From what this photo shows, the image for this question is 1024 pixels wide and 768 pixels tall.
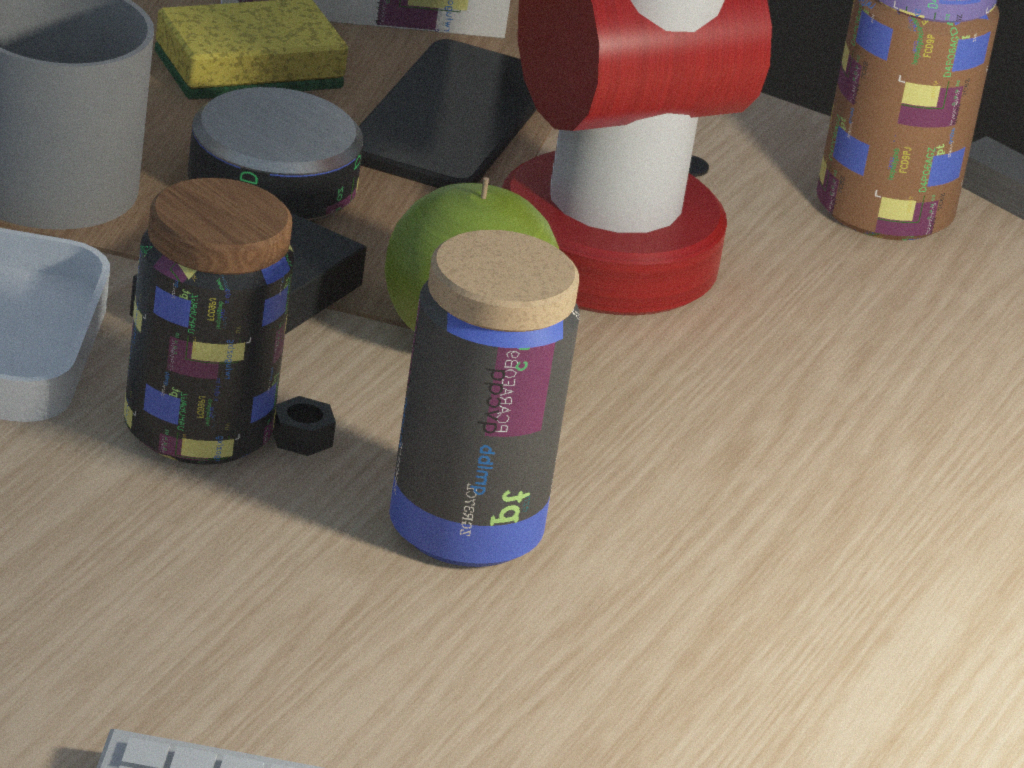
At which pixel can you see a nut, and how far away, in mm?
[304,426], 1814 mm

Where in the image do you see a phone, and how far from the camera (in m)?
[448,116], 2.089 m

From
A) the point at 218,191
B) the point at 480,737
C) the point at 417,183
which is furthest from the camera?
the point at 417,183

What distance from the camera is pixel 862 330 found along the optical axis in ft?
6.498

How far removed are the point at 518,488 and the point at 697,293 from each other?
0.878 ft

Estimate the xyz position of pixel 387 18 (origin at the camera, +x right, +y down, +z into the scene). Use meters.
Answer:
(-0.067, -0.197, 2.180)

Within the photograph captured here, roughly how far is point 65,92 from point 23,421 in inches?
7.35

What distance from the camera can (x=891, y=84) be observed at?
6.603 ft

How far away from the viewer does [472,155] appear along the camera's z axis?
2057mm

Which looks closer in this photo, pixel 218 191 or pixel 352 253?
pixel 218 191

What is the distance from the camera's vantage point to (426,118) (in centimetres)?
208.4

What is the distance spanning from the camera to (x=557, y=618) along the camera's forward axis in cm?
173.6

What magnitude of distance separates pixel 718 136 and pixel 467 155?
0.503ft

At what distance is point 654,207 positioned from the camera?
1.957m

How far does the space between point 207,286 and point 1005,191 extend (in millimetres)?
529

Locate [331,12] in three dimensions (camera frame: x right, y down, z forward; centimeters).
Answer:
(-9.7, -20.0, 217.7)

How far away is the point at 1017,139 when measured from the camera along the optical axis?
8.176 feet

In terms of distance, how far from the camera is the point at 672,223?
1.974 meters

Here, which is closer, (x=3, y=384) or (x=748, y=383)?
(x=3, y=384)
